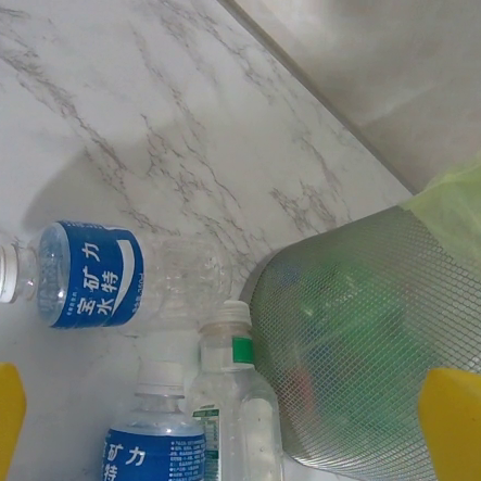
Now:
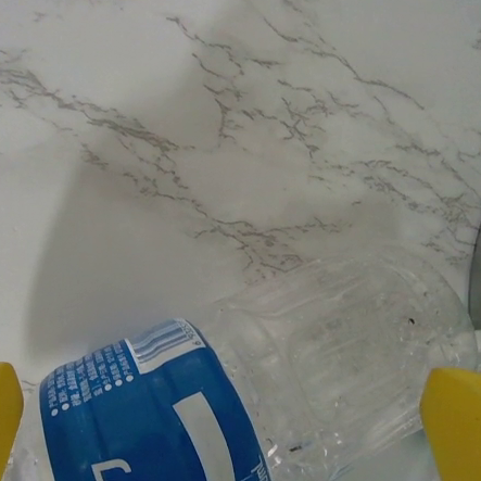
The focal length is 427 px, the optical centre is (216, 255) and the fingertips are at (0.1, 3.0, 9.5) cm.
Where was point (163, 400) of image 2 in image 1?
[113, 237]
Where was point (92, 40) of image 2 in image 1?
[105, 106]
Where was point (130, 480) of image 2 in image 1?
[97, 253]
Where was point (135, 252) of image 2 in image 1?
[91, 204]
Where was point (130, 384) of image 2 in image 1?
[101, 230]
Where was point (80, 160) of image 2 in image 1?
[81, 152]
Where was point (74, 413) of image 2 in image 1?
[77, 228]
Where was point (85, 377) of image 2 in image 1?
[80, 222]
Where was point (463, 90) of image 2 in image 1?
[259, 208]
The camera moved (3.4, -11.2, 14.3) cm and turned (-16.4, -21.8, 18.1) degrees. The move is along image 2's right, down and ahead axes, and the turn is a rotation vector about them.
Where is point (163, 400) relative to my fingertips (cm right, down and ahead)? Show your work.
In image 1: (113, 237)
Lens distortion: small
Corrected for the turn = (113, 237) rotated by (16.4, 21.8, -18.1) degrees = (255, 120)
Shift in y = 120 - 400 = -280 px
Pixels from centre = 120 - 255 = -135 px
Depth = (focal length * move down - pixels from centre * move ahead) / shift = (427 * (-11.2) - (-135) * 14.3) / (-280) = (-4782.4 - (-1930.5)) / (-280) = -2851.9 / (-280) = 10.2 cm
Right of the camera = (x - centre x) * depth / focal length = (163 - 216) * 10.2 / 427 = -1.3 cm
Down from the camera = (y - centre y) * depth / focal length = (400 - 255) * 10.2 / 427 = 3.5 cm
Offset = (right, down, depth) - fingertips = (-1.3, 3.5, 10.2) - (0.1, 3.0, 9.5) = (-1.4, 0.5, 0.7) cm
Is that point where the fingertips would close? yes
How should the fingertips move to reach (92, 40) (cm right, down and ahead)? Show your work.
In image 1: (105, 106)
Lens distortion: small
Corrected for the turn = (105, 106) rotated by (16.4, 21.8, -18.1) degrees = (199, -16)
Shift in x = 199 - 92 = 107 px
Pixels from centre = 199 - 216 = -17 px
Depth = (focal length * move right - pixels from centre * move ahead) / shift = (427 * 3.4 - (-17) * 14.3) / 107 = (1451.8 - (-243.1)) / 107 = 1694.9 / 107 = 15.8 cm
Right of the camera = (x - centre x) * depth / focal length = (92 - 216) * 15.8 / 427 = -4.6 cm
Down from the camera = (y - centre y) * depth / focal length = (40 - 255) * 15.8 / 427 = -8.0 cm
Offset = (right, down, depth) - fingertips = (-4.6, -8.0, 15.8) - (0.1, 3.0, 9.5) = (-4.7, -11.0, 6.3) cm
Is that point where the fingertips would close? no
